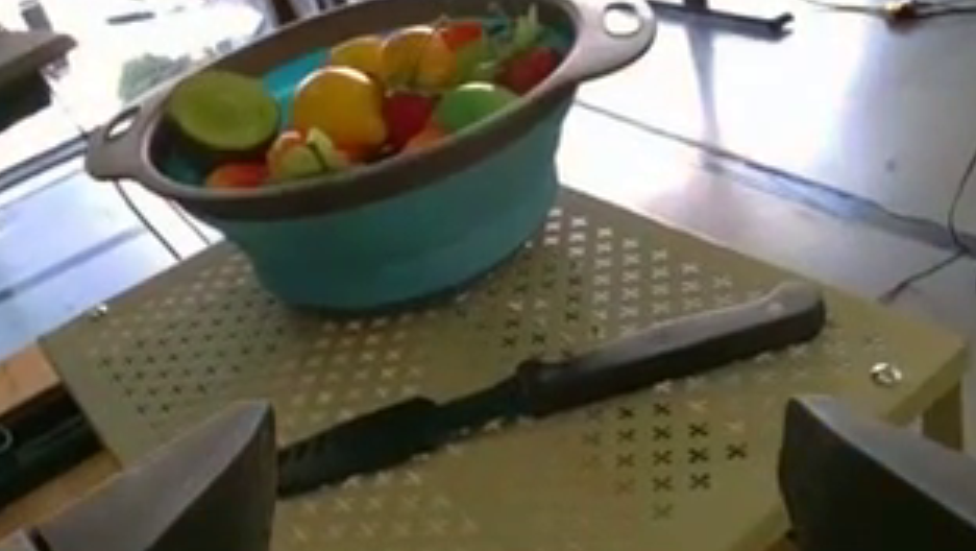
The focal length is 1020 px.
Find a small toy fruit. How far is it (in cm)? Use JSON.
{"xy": [339, 101], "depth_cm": 41.4}
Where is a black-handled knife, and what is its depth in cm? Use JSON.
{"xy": [686, 349], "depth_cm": 33.6}
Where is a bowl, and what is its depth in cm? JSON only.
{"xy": [373, 239], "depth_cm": 37.1}
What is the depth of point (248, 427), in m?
0.095
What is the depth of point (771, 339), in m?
0.334
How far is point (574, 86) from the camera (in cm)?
36.8
